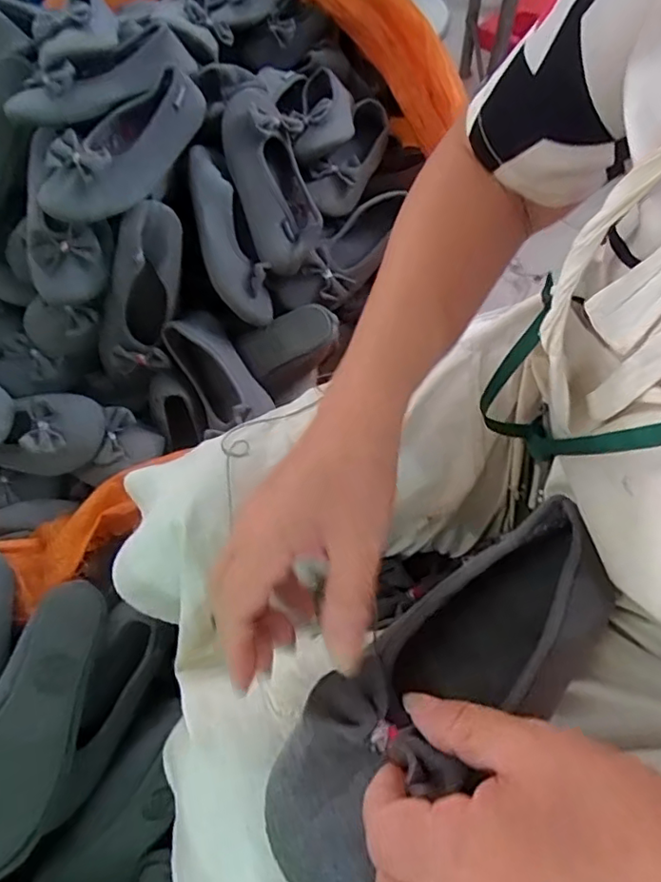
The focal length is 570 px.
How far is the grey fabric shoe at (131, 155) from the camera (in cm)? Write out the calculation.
Edge pixels: (37, 203), (206, 106)
Real span across the line of sight ≈ 24.3 cm
Apparent span = √((206 - 37)² + (203 - 106)²) = 195 px
Depth = focal length · real span / apparent span = 570 · 24.3 / 195 = 71.0 cm
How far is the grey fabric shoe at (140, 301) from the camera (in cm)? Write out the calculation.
Edge pixels: (153, 200), (128, 381)
Real span across the line of sight ≈ 23.0 cm
Apparent span = √((153 - 128)² + (381 - 200)²) = 183 px
Depth = focal length · real span / apparent span = 570 · 23.0 / 183 = 71.6 cm
